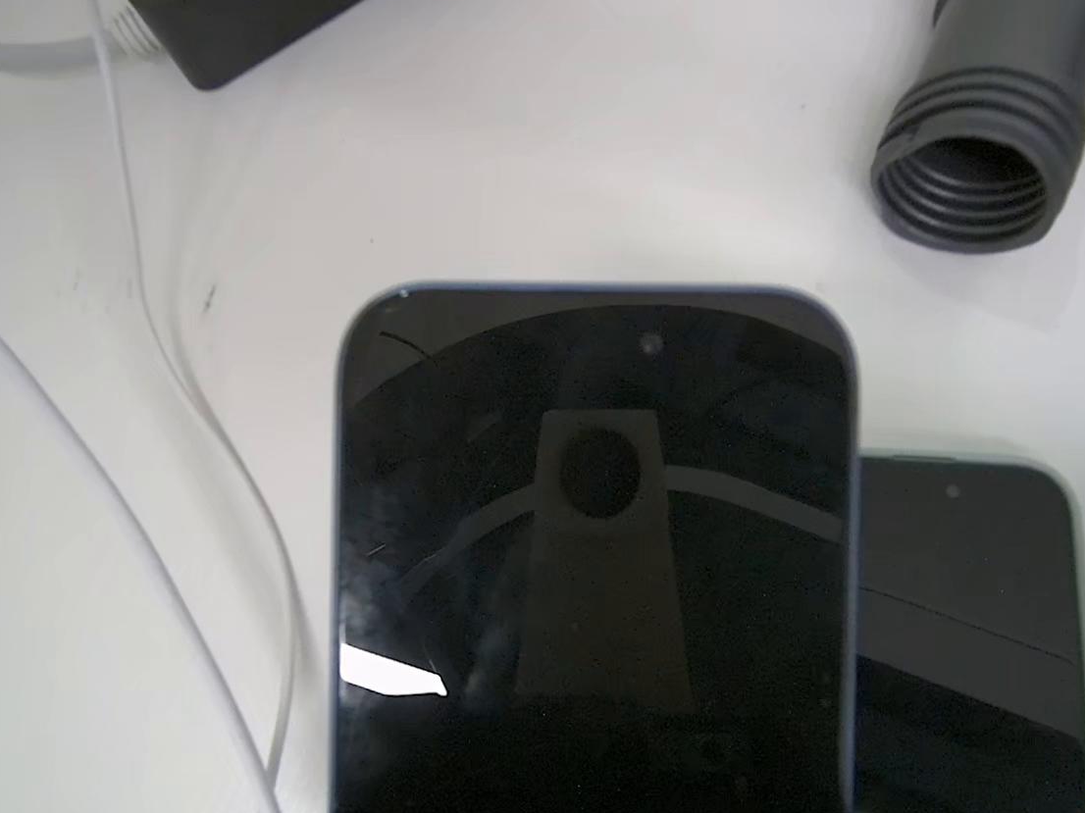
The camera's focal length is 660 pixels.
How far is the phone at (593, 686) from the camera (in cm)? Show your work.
Actual size: about 7.0 cm
Endpoints: (339, 682), (849, 691)
Apparent size = sqrt((849 - 339)^2 + (691 - 682)^2) = 510 px
Distance from the camera = focal length * actual size / apparent size = 660 * 7.0 / 510 = 9.1 cm
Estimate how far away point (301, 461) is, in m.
0.197
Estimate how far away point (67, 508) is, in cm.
19.9
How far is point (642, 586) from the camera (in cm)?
9.0
